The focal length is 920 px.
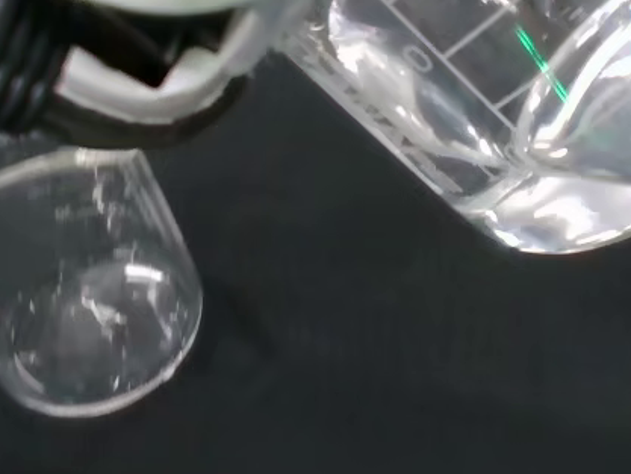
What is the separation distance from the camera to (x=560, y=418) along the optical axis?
24.5cm

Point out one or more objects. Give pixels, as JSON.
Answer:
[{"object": "table beaker", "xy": [71, 300]}, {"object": "handheld beaker", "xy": [557, 90]}]

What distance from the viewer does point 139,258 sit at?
28.7 centimetres

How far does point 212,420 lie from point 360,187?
0.300ft

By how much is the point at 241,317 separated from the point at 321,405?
3.9cm

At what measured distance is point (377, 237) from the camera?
11.41 inches

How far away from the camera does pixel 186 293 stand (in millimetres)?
285

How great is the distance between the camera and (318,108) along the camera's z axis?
0.328 meters

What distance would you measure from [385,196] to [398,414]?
7.7cm

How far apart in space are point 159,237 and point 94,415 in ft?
0.188

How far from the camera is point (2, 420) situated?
0.270 metres

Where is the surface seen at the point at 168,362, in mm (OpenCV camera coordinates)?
(-43, 37, 272)

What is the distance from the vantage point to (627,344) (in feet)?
0.838

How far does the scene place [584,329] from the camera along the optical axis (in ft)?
0.853

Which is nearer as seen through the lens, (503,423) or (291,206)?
(503,423)

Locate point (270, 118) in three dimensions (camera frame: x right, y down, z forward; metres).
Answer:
(-0.016, -0.042, 0.328)
